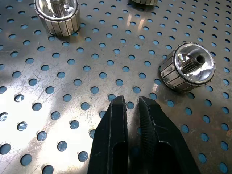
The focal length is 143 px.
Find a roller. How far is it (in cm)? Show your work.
Position in the image: (187, 70)
Edge pixels: (176, 47), (196, 86)
Apparent size = √((196 - 176)² + (86 - 47)²) = 44 px
Physical size ≈ 3.3 cm
Distance from the camera = focal length · physical size / apparent size = 143 · 3.3 / 44 = 10.7 cm
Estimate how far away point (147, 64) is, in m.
0.131
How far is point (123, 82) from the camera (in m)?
0.118
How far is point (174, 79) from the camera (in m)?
0.109
